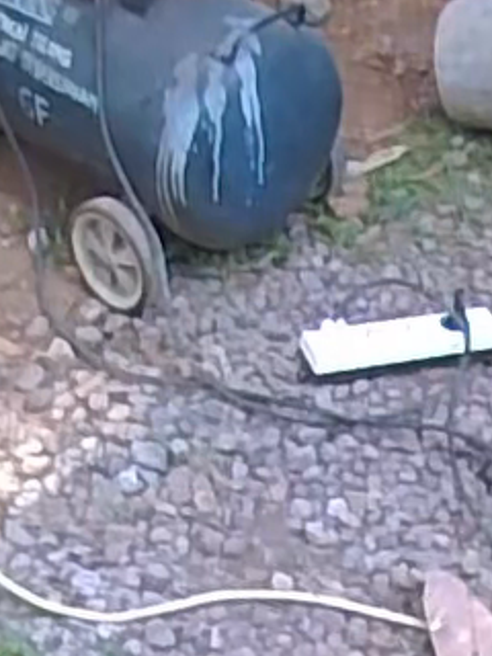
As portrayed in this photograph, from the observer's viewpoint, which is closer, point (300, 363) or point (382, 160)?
point (300, 363)

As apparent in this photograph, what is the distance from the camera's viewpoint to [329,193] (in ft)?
5.486

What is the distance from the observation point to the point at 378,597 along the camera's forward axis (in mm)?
1181

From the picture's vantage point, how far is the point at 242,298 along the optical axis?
4.933ft

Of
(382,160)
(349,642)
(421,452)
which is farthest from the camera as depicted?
(382,160)

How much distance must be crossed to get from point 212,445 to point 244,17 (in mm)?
497

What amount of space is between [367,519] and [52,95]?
631 millimetres

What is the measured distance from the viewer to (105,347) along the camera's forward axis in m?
1.448

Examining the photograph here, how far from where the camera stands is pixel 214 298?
150.5cm

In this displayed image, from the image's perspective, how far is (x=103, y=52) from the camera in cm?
141.9

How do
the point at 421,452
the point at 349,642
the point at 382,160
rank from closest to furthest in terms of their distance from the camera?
the point at 349,642, the point at 421,452, the point at 382,160

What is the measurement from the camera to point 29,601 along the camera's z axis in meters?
1.144

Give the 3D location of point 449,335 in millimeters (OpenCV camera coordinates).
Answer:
(238, 8, 1418)

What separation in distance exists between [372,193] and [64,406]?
1.880 feet

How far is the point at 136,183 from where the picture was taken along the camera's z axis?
1434 millimetres

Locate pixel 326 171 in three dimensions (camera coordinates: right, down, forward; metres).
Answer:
(0.112, -0.217, 1.686)

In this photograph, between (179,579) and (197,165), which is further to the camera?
(197,165)

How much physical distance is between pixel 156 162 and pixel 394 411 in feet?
1.278

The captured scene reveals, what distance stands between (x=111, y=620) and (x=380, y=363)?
1.456ft

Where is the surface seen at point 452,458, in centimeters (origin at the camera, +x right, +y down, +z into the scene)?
(22.6, 14.3, 133.0)

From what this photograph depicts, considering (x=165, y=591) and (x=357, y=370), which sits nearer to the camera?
(x=165, y=591)

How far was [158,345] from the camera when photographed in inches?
56.75

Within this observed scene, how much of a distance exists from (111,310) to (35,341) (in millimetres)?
98
